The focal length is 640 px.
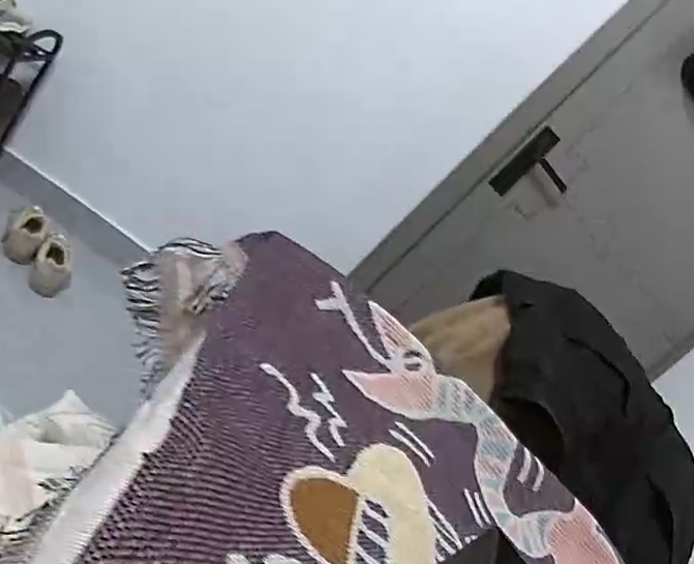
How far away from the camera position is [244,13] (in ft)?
5.053

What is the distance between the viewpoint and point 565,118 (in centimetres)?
160.2

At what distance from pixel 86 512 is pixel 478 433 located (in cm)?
38.7

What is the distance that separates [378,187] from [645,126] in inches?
30.63

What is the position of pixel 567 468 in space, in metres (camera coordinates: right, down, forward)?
(0.278, 0.206, 0.732)

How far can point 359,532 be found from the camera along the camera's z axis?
30.0cm

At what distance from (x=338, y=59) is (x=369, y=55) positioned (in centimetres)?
7.8

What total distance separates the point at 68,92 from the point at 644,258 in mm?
1637

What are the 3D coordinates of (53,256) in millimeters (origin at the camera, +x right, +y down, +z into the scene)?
(-717, -92, 1481)

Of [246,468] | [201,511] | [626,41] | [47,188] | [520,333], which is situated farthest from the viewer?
[47,188]

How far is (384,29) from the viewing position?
5.097 ft

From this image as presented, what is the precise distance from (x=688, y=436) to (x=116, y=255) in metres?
1.676

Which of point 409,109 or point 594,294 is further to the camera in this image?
point 594,294

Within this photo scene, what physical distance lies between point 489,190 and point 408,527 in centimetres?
143.8

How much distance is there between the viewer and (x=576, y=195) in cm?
167.1

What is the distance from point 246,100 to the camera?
5.316ft

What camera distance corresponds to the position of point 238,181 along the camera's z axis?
1.697 metres

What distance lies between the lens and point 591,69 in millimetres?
1552

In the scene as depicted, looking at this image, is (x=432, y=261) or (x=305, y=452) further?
(x=432, y=261)

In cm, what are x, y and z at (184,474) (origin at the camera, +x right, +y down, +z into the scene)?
(-5.8, 6.8, 21.4)

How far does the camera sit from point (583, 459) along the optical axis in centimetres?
74.8

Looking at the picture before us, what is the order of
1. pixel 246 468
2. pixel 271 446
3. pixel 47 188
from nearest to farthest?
pixel 246 468
pixel 271 446
pixel 47 188

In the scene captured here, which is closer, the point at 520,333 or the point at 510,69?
the point at 520,333
